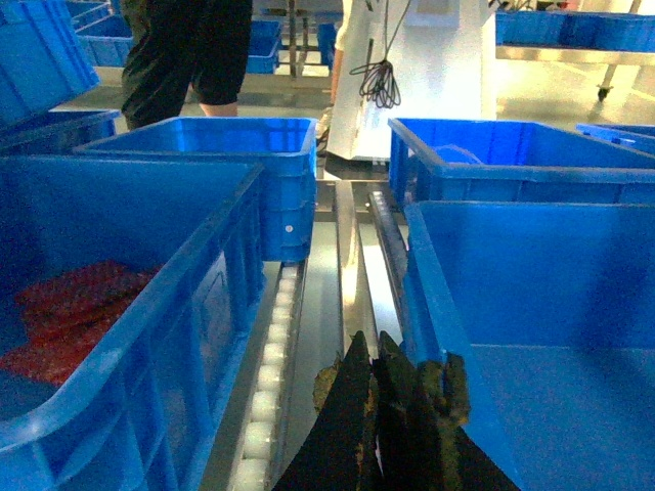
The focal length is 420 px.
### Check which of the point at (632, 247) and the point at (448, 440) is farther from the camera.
point at (632, 247)

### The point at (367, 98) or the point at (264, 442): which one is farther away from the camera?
point at (367, 98)

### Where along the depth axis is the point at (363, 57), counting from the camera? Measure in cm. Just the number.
118.9

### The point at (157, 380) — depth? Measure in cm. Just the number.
21.4

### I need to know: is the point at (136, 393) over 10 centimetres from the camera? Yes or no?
Yes.

